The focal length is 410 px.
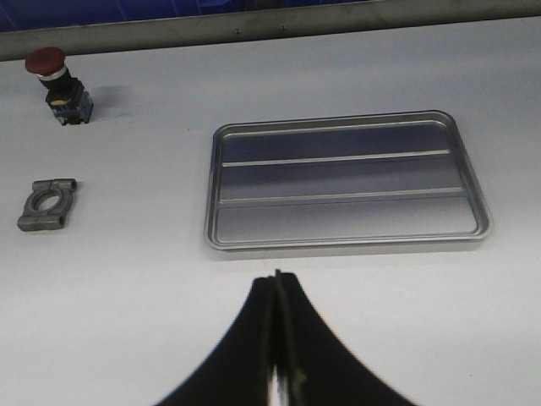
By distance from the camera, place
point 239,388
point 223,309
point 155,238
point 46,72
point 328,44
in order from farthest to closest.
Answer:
point 328,44, point 46,72, point 155,238, point 223,309, point 239,388

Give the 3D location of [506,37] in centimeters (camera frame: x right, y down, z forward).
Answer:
(26.6, -17.8, 47.6)

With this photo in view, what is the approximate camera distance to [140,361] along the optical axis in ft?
0.961

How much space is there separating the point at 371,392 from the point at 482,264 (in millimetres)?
298

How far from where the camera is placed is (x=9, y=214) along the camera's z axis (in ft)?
1.250

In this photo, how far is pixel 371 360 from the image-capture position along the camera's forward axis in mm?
284

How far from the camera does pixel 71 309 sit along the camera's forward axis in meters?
0.320

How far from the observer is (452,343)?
0.287 m

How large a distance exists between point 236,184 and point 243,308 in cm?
28.7

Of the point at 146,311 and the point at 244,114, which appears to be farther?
the point at 244,114

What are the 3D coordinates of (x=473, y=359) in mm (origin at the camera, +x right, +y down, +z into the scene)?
(134, 111, 280)

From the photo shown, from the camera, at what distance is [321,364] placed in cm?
7.2

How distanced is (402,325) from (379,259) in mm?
53

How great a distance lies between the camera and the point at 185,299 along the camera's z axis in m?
0.319

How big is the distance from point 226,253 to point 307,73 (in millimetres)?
235

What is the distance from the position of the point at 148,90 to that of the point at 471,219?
0.356m

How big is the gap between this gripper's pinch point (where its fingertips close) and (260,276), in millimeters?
212

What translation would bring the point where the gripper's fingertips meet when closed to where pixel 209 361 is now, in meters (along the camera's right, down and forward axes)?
(-0.012, -0.002, -0.042)

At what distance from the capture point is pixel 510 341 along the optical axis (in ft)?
0.937

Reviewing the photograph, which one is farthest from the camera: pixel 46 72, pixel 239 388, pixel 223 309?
pixel 46 72

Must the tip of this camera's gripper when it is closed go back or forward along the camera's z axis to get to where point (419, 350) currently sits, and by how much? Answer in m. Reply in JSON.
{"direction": "forward", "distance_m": 0.168}

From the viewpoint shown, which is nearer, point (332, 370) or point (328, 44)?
point (332, 370)

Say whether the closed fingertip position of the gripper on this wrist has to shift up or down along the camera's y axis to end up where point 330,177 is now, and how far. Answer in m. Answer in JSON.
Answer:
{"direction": "up", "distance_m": 0.047}

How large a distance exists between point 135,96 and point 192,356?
0.973 feet

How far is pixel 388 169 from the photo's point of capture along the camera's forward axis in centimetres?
37.8

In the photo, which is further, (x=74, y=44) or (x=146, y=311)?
(x=74, y=44)

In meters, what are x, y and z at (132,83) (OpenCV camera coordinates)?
(-0.162, -0.127, 0.478)
